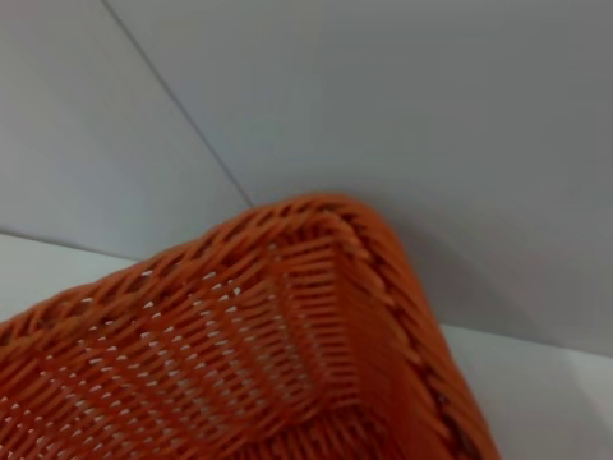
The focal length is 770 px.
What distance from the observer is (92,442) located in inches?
13.36

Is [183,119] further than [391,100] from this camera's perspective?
Yes

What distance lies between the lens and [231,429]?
344 mm

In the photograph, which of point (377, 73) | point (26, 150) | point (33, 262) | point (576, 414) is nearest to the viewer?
point (377, 73)

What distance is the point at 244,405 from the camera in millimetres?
340

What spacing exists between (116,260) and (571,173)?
1.018 ft

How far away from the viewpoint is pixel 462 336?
0.332 metres

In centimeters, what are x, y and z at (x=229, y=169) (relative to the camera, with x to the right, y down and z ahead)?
(-3.0, -2.4, 30.5)

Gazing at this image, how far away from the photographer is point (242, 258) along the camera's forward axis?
0.292 meters

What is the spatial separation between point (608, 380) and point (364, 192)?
12.0 cm

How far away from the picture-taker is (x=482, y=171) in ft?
0.766

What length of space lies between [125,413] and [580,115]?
229mm

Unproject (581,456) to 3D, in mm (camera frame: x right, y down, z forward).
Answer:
(100, 83, 279)

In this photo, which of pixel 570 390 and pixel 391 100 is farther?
pixel 570 390

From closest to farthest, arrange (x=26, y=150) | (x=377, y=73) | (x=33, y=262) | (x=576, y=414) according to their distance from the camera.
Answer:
(x=377, y=73)
(x=576, y=414)
(x=26, y=150)
(x=33, y=262)

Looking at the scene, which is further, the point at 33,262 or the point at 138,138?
the point at 33,262

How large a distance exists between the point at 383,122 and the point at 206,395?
0.159 metres

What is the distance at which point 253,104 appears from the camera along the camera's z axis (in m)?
0.261

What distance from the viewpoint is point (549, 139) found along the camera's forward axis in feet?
0.687

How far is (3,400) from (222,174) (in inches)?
5.00

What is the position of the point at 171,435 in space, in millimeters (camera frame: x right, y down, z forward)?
(-60, 91, 344)

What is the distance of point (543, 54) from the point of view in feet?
0.612

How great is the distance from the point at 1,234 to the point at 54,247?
0.059 metres
